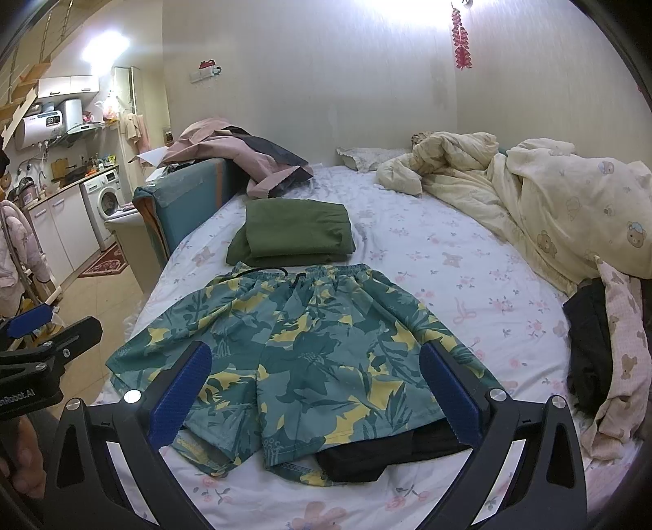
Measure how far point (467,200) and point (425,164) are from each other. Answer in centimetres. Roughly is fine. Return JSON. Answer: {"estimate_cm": 31}
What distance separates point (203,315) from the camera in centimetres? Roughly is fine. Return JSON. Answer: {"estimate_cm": 40}
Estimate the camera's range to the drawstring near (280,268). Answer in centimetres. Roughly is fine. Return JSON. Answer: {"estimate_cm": 50}
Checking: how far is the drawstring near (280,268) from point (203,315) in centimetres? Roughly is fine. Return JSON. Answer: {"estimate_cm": 18}
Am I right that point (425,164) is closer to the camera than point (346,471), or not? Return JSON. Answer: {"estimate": false}
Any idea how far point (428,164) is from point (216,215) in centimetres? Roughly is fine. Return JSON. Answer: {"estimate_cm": 88}
